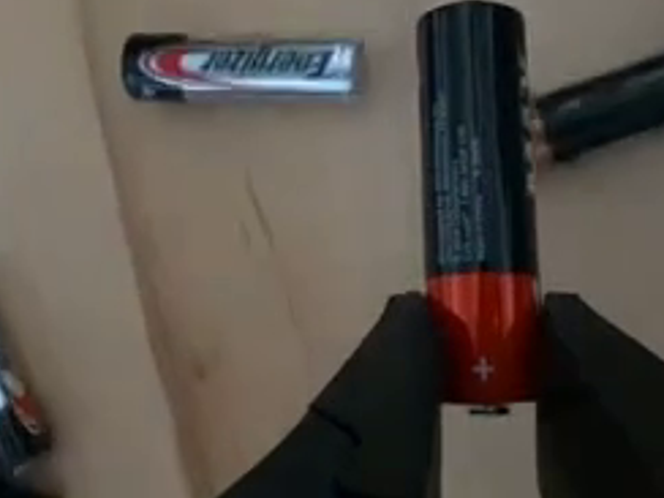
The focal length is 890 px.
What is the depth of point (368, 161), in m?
0.181
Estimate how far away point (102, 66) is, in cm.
19.5
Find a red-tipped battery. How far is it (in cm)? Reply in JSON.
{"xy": [474, 102], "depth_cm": 10.8}
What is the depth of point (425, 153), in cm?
11.2
